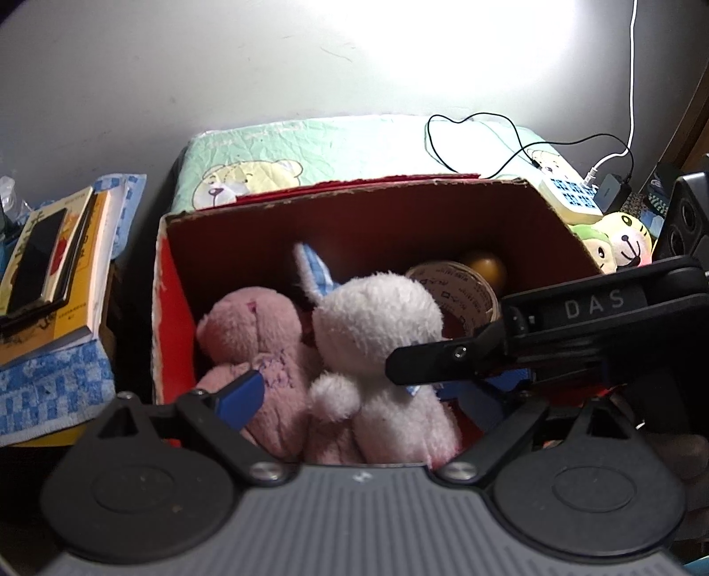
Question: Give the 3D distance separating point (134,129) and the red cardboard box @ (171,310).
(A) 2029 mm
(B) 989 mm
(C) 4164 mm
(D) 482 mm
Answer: (D)

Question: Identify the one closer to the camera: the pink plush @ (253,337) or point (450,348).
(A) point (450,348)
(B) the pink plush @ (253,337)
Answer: (A)

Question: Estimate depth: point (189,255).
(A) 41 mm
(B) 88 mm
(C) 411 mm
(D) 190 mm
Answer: (D)

